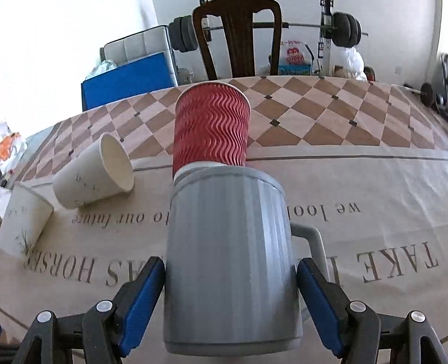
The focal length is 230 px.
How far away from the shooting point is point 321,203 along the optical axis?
0.209 m

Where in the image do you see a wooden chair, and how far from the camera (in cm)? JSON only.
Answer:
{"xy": [238, 38], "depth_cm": 95.1}

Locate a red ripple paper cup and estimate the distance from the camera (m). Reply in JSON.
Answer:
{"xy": [212, 129], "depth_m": 0.201}

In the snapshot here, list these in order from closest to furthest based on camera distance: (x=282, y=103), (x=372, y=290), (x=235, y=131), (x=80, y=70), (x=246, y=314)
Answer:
1. (x=246, y=314)
2. (x=372, y=290)
3. (x=235, y=131)
4. (x=282, y=103)
5. (x=80, y=70)

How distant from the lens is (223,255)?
9.3 centimetres

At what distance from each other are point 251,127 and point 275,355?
27.5cm

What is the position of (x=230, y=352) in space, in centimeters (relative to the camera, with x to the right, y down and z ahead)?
(0.2, 6.7, 7.1)

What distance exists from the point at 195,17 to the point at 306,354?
1212 millimetres

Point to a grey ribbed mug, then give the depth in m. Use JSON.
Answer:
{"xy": [232, 265], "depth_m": 0.090}

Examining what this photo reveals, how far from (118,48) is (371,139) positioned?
4.284ft

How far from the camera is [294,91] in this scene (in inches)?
14.97

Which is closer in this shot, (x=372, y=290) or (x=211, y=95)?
(x=372, y=290)

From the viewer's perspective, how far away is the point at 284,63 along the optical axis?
5.331 ft

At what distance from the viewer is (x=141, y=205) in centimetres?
24.1

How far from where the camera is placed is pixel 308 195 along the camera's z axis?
21.8 cm

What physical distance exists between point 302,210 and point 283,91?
263mm

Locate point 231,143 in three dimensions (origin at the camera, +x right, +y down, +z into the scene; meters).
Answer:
(0.006, -0.035, 0.201)

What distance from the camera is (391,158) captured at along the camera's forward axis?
0.783 feet

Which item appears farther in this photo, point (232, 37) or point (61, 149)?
point (232, 37)

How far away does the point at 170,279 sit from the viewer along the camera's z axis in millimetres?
99
